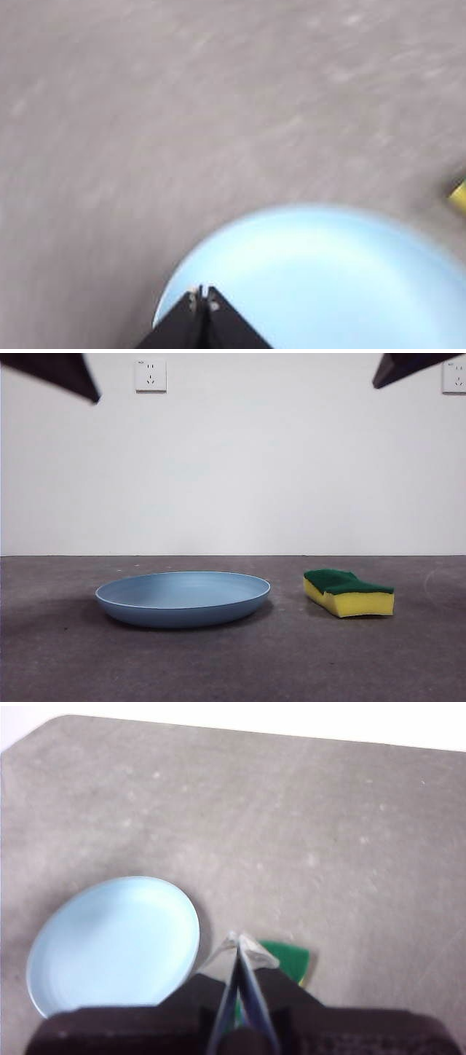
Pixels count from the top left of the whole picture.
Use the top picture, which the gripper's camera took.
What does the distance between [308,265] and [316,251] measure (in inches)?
0.47

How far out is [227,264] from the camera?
15.58 inches

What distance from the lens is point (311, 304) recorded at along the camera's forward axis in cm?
38.4

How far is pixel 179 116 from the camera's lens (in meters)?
0.518

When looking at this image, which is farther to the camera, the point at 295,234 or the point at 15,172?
the point at 15,172

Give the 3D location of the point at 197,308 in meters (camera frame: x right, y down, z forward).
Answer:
(-0.007, 0.026, 0.115)

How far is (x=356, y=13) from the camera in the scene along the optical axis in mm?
620

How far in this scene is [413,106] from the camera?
1.718ft

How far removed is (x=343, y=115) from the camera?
1.697 feet

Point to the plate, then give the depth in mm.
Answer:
(366, 330), 373 mm

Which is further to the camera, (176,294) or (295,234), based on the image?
(295,234)

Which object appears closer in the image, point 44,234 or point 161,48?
point 44,234

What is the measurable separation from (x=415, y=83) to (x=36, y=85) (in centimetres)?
35.0

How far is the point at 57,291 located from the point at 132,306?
0.055 m

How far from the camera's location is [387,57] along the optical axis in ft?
1.870

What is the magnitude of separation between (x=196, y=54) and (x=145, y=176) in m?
0.164

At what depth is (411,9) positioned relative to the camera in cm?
62.3

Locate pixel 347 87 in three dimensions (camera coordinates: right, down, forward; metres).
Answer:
(0.104, -0.079, 0.543)
